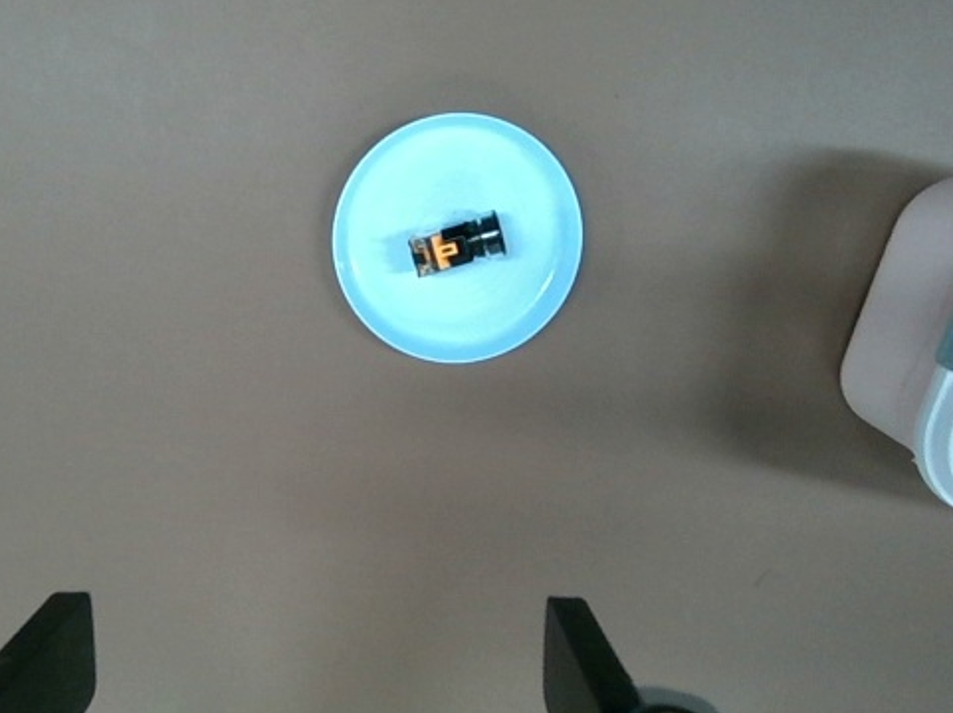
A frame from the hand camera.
To center the point at (454, 246) on the gripper's axis, what sideways and vertical motion is required (inches)? No need to be exact. Just the number. Use signs: + is right and down. 3, -4
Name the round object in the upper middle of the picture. A light blue plate
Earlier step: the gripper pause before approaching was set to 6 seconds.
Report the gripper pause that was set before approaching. The gripper pause was set to 6 seconds.
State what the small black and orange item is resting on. The light blue plate
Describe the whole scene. A round light blue plate sits on a plain grey-brown surface, with a small black and orange item on it. A pale rounded object with a blue-green part is partly visible at the right edge, casting a shadow. Two dark gripper fingers show along the bottom edge.
